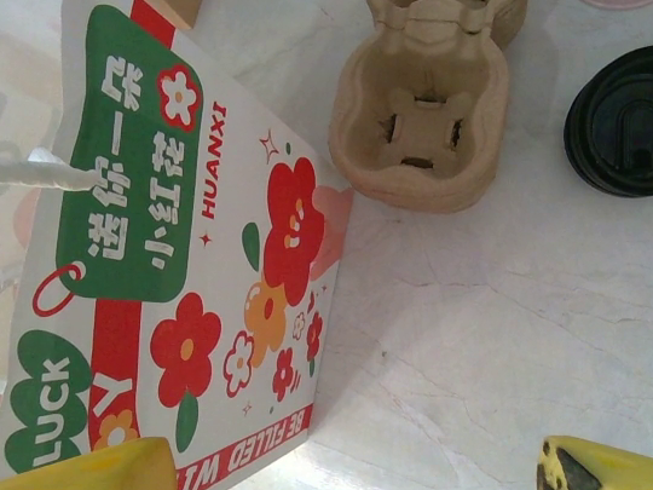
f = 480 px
Would swinging the camera right bring the black lid closer to the middle of the image? Answer in JSON.

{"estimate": "yes"}

Of the two sideways gaps around the black lid, is the gap to the left border the larger one? Answer in JSON.

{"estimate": "yes"}

